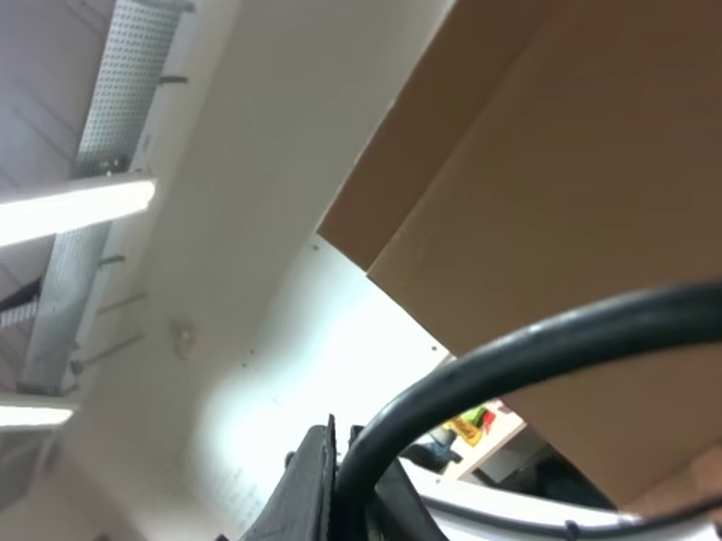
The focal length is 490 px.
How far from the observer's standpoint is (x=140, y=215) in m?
2.687

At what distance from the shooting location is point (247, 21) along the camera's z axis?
2.283 m

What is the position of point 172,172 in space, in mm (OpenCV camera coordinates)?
(-1016, -530, 2591)

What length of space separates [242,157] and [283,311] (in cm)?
84.3

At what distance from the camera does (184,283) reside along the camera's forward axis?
2.857 metres

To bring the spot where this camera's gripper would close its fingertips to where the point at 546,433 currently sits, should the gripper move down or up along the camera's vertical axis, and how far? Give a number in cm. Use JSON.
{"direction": "down", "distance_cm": 24.8}

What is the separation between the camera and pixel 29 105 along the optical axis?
184.5cm

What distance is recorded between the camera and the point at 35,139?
1889 mm

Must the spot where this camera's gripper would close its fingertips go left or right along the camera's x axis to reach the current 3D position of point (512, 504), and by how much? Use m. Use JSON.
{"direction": "right", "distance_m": 0.077}

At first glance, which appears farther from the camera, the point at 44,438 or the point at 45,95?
the point at 44,438

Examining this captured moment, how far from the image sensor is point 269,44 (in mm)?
2273

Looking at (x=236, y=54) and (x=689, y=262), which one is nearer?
(x=689, y=262)

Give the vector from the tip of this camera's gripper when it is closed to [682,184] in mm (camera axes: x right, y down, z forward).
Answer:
(448, -155, 587)

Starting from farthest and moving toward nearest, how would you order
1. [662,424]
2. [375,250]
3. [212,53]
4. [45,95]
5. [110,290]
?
[110,290] > [212,53] > [45,95] > [375,250] > [662,424]

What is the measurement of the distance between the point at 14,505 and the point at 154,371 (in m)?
1.785

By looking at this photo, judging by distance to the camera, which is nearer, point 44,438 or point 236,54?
point 236,54

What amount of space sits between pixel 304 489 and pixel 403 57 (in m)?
2.226

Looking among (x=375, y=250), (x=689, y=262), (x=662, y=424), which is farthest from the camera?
(x=375, y=250)

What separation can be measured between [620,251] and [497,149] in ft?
0.797

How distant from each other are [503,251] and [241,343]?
226.9cm

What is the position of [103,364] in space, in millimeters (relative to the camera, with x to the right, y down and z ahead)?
(-1761, 642, 3270)

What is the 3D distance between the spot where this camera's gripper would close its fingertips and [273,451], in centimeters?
312.4

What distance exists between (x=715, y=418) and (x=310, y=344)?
2.074 metres

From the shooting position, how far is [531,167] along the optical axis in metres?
0.769

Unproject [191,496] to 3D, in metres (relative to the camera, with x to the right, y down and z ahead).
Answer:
(-1.154, 1.543, 3.279)

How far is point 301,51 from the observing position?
223.1cm

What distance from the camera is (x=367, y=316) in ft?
8.108
